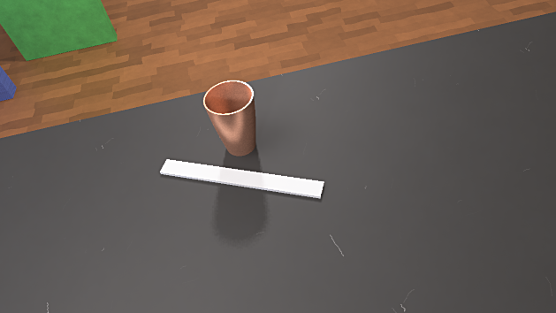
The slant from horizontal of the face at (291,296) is 0°.
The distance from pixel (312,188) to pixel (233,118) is 10.9 cm.
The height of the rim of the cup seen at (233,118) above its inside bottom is 7.0 cm.
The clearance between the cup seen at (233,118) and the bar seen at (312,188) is 2.1 cm.
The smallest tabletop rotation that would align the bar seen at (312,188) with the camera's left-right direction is 15°.
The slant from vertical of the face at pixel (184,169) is 90°.
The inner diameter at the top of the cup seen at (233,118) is 5.0 cm.
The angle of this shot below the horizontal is 49°.
